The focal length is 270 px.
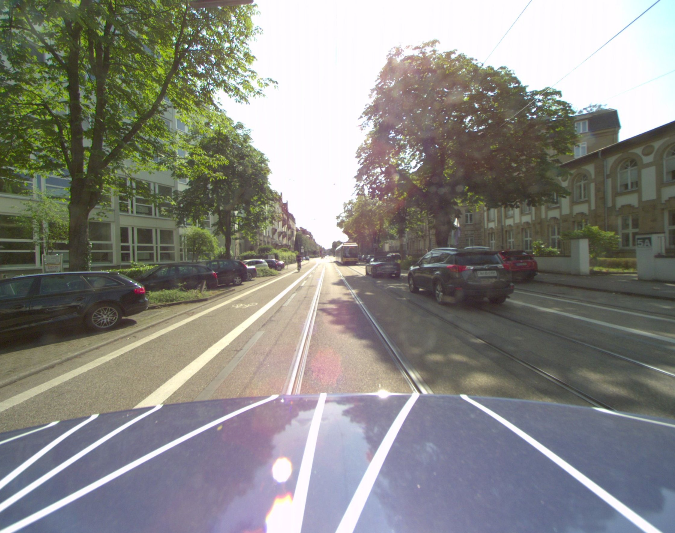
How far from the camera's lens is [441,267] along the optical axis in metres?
8.43

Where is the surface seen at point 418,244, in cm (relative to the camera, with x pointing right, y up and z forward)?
(1677, 474, 5811)

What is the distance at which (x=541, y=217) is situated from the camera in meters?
24.9

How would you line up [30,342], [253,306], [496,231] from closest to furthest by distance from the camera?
[30,342] → [253,306] → [496,231]

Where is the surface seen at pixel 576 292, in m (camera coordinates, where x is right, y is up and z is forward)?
(9.27, -0.99, 11.24)

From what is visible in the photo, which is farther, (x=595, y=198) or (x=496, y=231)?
(x=496, y=231)

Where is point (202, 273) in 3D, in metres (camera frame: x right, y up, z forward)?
(-6.38, -0.32, 12.46)

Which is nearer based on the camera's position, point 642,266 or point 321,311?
point 321,311

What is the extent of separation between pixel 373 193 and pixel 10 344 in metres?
22.4

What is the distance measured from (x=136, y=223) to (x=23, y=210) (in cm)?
664

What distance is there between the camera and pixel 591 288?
11.4 m

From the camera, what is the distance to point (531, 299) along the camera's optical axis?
9.78m

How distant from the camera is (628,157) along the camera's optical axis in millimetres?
17852

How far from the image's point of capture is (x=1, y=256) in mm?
12819

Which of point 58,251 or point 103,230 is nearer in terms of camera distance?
point 58,251

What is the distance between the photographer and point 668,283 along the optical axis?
436 inches

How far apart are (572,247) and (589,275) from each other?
1.55 m

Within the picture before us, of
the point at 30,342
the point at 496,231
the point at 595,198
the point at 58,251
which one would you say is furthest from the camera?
the point at 496,231

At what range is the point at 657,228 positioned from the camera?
16.6 meters

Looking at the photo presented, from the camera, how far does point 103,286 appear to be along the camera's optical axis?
6996mm

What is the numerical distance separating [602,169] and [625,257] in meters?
6.14

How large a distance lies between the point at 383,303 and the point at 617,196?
20.0 meters

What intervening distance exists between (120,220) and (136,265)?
384 centimetres
